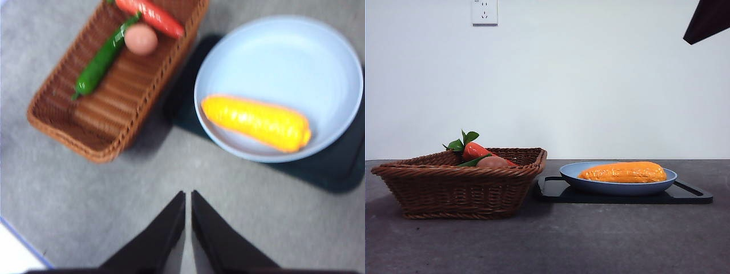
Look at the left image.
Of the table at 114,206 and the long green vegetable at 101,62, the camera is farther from the long green vegetable.
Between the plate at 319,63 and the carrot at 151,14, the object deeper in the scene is the carrot.
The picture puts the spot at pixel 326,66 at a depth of 33 cm.
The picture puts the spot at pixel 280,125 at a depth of 29 cm.
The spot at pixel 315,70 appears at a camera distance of 34 cm.
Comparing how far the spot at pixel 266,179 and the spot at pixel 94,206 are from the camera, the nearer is the spot at pixel 266,179.
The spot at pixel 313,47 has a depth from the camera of 35 cm.
